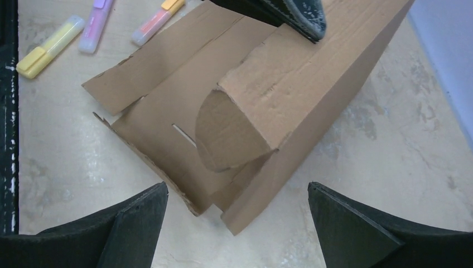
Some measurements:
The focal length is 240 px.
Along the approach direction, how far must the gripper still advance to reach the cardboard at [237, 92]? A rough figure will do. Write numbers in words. thirty-five millimetres
